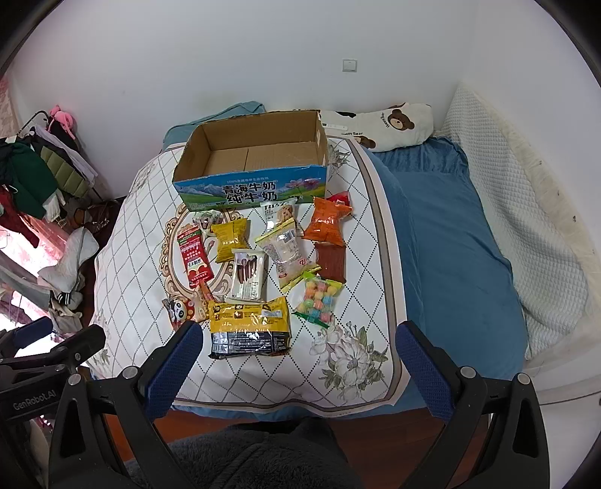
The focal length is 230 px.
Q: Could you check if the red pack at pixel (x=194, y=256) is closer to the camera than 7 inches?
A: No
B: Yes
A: A
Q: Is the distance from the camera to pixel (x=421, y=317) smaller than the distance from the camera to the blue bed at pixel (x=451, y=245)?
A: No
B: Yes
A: B
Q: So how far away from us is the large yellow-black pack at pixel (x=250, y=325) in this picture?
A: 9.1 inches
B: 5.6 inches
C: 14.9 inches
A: C
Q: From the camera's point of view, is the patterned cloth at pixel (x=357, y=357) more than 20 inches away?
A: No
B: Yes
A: A
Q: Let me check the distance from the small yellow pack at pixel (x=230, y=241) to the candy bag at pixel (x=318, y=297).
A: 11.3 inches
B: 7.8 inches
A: B
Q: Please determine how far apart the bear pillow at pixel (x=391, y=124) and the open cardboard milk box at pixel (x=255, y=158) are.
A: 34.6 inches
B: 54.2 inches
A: A
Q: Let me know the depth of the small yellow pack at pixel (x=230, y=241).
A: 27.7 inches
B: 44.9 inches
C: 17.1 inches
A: C
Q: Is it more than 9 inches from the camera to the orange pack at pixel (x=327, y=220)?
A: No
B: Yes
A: B
